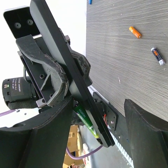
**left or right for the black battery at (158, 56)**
The black battery at (158, 56)? right.

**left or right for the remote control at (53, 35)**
The remote control at (53, 35)? left.

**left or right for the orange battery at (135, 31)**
The orange battery at (135, 31)? right.

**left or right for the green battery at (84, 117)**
The green battery at (84, 117)? left.

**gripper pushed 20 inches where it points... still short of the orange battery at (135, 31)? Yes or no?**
No

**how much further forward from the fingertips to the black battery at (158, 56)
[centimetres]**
I'd say 13.0 centimetres.

